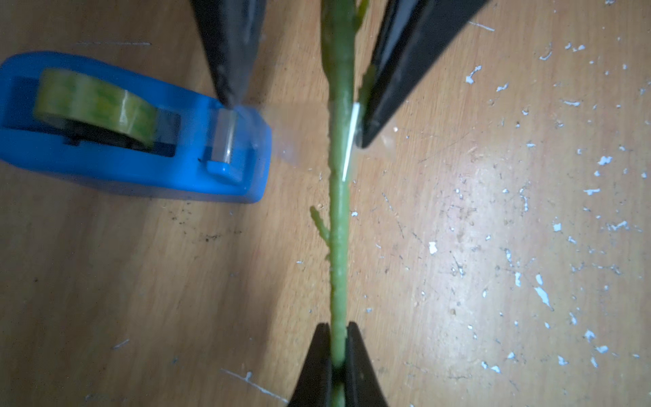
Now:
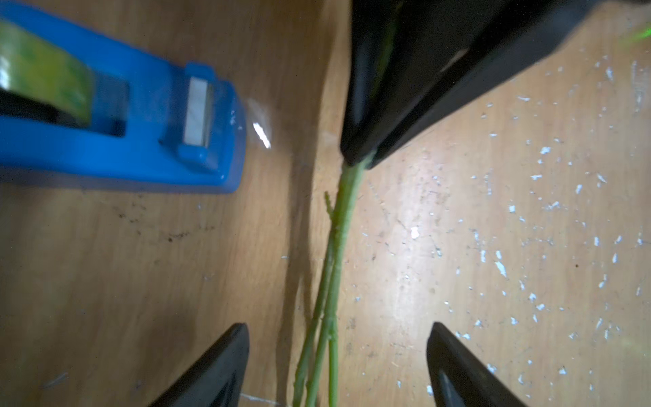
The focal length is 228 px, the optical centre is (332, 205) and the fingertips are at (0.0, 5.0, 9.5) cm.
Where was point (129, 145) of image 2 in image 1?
[178, 163]
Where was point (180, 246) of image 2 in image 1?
[214, 246]
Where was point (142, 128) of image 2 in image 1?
[187, 149]
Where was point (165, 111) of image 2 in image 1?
[203, 136]
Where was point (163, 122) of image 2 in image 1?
[202, 145]
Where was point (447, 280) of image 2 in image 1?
[471, 302]
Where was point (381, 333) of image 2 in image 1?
[393, 349]
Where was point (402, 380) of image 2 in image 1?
[415, 403]
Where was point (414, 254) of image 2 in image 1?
[432, 270]
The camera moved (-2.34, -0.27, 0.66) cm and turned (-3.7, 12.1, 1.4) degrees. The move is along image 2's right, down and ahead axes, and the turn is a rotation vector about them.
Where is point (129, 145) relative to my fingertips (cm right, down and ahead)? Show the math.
In image 1: (178, 163)
Lens distortion: small
Without the rotation = (178, 163) rotated by (3.7, -12.1, -1.4) degrees = (90, 143)
Disparity in x = 90 - 129 = -39 px
Pixels from centre = 90 - 332 = -242 px
Depth = (focal length * move right - pixels from centre * move ahead) / disparity = (228 * (-2.34) - (-242) * 0.66) / (-39) = (-533.52 - (-159.72)) / (-39) = -373.8 / (-39) = 9.6 cm
Right of the camera = (x - centre x) * depth / focal length = (129 - 332) * 9.6 / 228 = -8.5 cm
Down from the camera = (y - centre y) * depth / focal length = (145 - 205) * 9.6 / 228 = -2.5 cm
Offset = (right, down, depth) - fingertips = (-8.5, -2.5, 9.6) - (0.0, 5.0, 9.5) = (-8.5, -7.5, 0.1) cm
Between the fingers? no
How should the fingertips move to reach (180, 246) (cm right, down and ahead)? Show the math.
In image 1: (214, 246)
Lens distortion: small
Without the rotation = (214, 246) rotated by (3.7, -12.1, -1.4) degrees = (147, 240)
Disparity in x = 147 - 180 = -33 px
Pixels from centre = 147 - 332 = -185 px
Depth = (focal length * move right - pixels from centre * move ahead) / disparity = (228 * (-2.34) - (-185) * 0.66) / (-33) = (-533.52 - (-122.1)) / (-33) = -411.42 / (-33) = 12.5 cm
Right of the camera ~ -8.4 cm
Down from the camera ~ 2.1 cm
Offset = (right, down, depth) - fingertips = (-8.4, 2.1, 12.5) - (0.0, 5.0, 9.5) = (-8.4, -2.9, 3.0) cm
Between the fingers? no
